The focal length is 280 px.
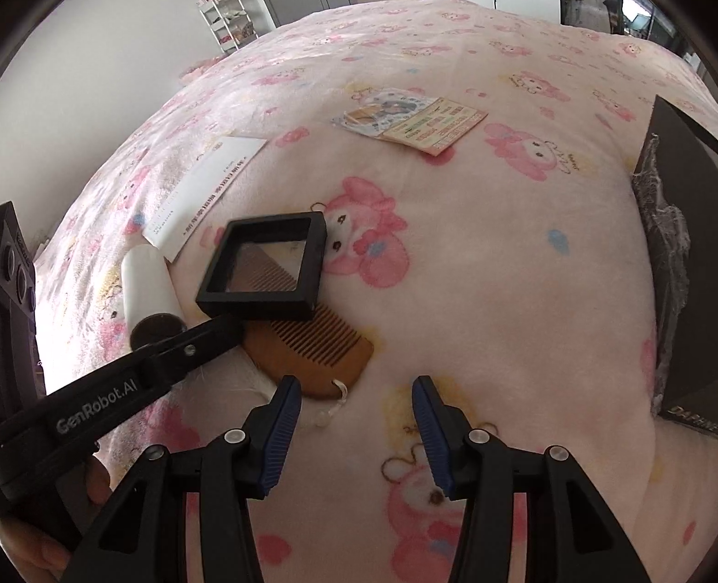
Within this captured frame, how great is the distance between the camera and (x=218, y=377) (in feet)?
0.443

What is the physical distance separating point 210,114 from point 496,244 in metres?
0.432

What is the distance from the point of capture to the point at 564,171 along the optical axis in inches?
6.34

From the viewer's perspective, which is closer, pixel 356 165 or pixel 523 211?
pixel 523 211

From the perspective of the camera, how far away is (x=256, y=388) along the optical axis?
0.423ft

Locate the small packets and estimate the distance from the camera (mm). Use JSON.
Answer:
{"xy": [415, 118], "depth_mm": 216}

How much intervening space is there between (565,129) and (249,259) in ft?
1.013

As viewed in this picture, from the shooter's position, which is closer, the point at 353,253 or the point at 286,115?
the point at 353,253

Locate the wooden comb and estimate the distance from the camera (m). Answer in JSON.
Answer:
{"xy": [309, 353], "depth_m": 0.136}

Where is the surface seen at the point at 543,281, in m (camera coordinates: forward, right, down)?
(0.127, 0.097, -0.007)

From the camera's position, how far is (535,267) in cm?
13.2

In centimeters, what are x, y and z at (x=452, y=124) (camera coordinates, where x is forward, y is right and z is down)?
(20.6, 8.0, -14.6)

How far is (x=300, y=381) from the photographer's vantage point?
0.128 meters

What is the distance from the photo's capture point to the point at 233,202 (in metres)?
0.204

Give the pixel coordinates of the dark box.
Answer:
(682,251)

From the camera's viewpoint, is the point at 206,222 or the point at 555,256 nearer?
the point at 555,256

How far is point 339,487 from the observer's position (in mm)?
101

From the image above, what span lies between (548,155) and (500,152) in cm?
4.5

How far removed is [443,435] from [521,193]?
6.16 inches

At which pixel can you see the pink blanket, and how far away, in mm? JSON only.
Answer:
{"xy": [498, 293], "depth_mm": 131}

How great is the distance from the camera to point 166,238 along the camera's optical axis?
210 millimetres
